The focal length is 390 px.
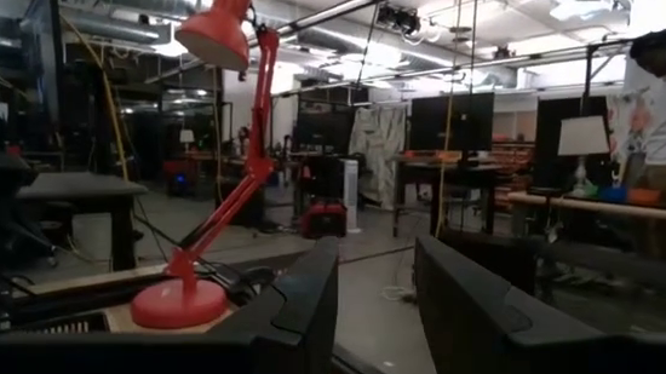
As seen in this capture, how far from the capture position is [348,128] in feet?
16.56

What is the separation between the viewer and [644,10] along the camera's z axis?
153.32 inches

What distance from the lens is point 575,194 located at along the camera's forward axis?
2.27m

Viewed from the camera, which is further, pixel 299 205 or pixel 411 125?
pixel 299 205

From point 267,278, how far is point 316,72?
507.6cm

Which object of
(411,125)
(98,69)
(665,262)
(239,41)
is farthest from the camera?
(411,125)

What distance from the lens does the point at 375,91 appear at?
219.80 inches

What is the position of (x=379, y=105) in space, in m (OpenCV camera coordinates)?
(0.654, -1.134, 5.484)

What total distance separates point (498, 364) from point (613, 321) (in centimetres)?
267.2

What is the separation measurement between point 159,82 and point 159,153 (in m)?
0.97

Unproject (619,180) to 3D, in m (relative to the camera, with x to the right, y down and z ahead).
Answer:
(1.908, -0.040, 2.560)

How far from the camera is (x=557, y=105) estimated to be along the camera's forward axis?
9.156 ft

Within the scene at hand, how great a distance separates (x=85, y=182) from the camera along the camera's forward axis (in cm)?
119.7

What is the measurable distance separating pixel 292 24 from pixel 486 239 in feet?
10.82

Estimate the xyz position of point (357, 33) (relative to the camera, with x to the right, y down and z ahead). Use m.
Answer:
(0.341, -2.101, 5.346)

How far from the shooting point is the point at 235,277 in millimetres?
723

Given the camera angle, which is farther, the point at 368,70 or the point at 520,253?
the point at 368,70

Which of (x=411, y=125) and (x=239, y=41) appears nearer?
(x=239, y=41)

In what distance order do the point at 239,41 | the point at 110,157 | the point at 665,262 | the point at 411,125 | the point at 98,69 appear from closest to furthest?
the point at 239,41 < the point at 98,69 < the point at 110,157 < the point at 665,262 < the point at 411,125

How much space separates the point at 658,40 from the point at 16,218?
306.7 cm

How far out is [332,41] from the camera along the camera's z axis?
17.485ft

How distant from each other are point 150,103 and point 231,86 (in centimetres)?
116.7

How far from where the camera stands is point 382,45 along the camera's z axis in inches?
216.92
